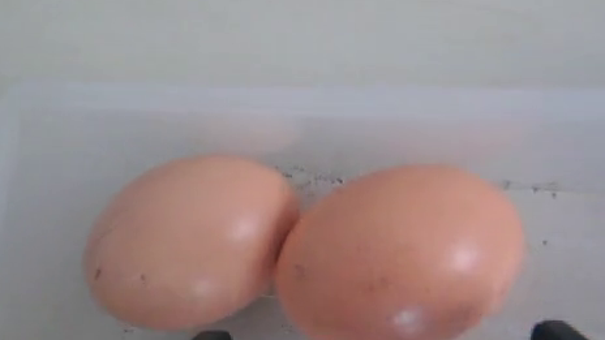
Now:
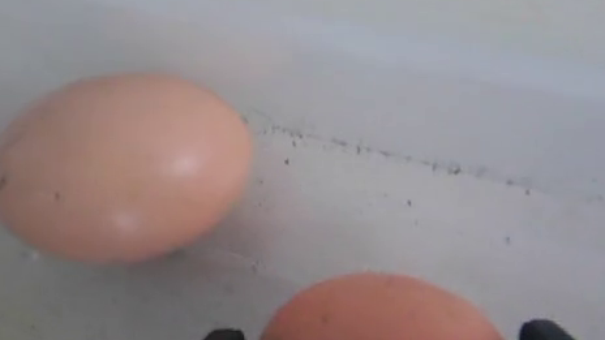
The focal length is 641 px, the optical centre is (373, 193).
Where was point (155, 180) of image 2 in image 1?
[219, 248]
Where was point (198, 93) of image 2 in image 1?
[243, 165]
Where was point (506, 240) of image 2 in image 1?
[543, 243]
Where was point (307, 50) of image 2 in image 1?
[332, 103]
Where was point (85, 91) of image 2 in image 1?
[150, 183]
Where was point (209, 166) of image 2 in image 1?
[262, 227]
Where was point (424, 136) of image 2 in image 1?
[450, 160]
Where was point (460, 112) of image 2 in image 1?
[480, 133]
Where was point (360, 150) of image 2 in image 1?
hidden
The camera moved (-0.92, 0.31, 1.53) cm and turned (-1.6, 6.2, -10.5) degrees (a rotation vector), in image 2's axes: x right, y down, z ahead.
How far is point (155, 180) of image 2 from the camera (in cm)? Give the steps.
Same point in image 1: (219, 248)
Lens distortion: small
Corrected for the turn = (219, 248) rotated by (1.6, -6.2, 10.5) degrees = (138, 195)
Shift in x = 138 - 155 = -17 px
Pixels from centre = 138 - 373 = -235 px
Depth = (focal length * move right - pixels from centre * move ahead) / shift = (641 * (-0.92) - (-235) * 1.53) / (-17) = (-589.72 - (-359.55)) / (-17) = -230.17 / (-17) = 13.5 cm
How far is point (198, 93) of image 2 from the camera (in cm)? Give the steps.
Same point in image 1: (243, 165)
Lens distortion: small
Corrected for the turn = (243, 165) rotated by (1.6, -6.2, 10.5) degrees = (178, 116)
Shift in y = 116 - 93 = 23 px
Pixels from centre = 116 - 193 = -77 px
Depth = (focal length * move down - pixels from centre * move ahead) / shift = (641 * 0.31 - (-77) * 1.53) / 23 = (198.71 - (-117.81)) / 23 = 316.52 / 23 = 13.8 cm
